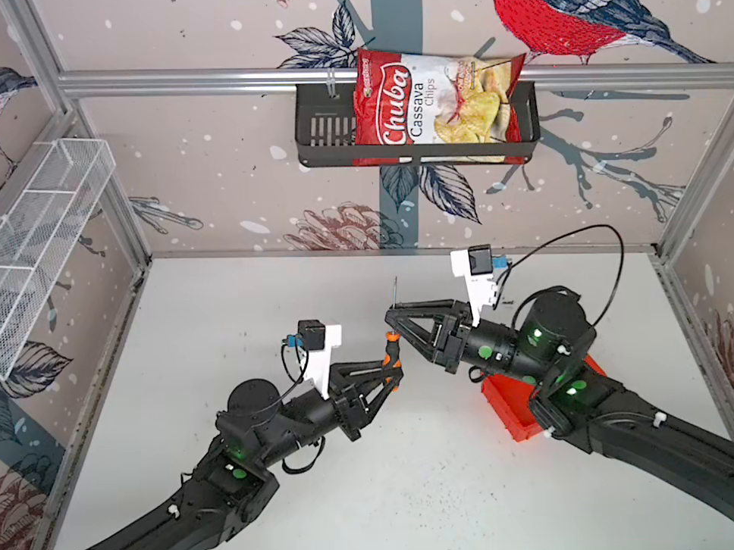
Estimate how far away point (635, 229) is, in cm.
121.7
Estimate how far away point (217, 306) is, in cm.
113.9
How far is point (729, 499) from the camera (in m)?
0.474
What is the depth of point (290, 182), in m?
1.142
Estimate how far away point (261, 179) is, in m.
1.138
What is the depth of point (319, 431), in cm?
66.6
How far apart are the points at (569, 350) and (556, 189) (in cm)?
69.1
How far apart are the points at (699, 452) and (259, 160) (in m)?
0.904
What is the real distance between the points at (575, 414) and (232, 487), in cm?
37.9
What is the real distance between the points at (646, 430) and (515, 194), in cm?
72.6
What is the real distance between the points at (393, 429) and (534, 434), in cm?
24.1
